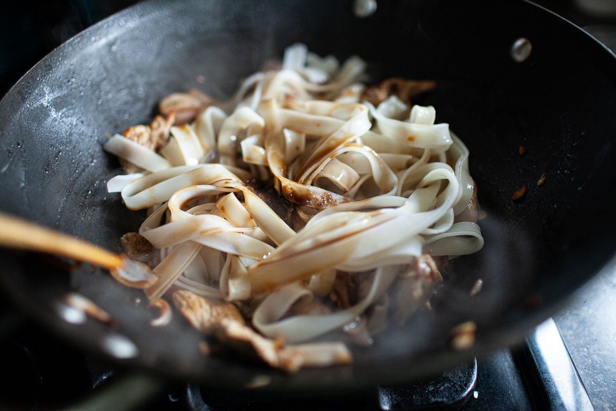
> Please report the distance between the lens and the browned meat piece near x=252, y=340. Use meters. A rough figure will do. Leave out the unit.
0.21
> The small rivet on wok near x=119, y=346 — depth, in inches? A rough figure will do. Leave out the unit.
8
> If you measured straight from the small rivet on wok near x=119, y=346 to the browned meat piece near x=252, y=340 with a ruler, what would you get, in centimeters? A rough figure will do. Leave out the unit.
5
